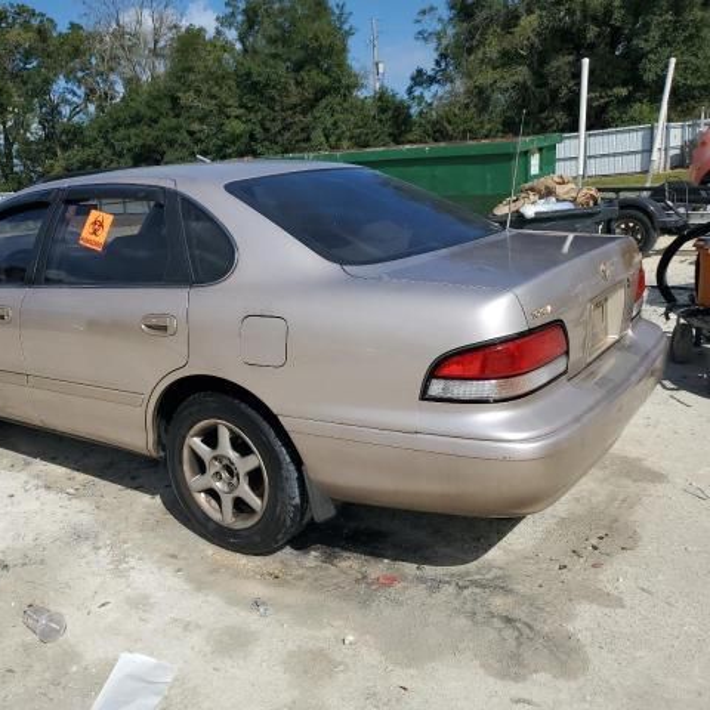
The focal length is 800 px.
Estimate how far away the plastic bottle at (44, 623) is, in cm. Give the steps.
Opposite edges: (23, 623), (66, 623)
Physical size ≈ 16.5 cm
Size in the image = 66 − 23 = 43 px
Depth = focal length × physical size ÷ size in the image = 800 × 16.5 ÷ 43 = 307.0 cm
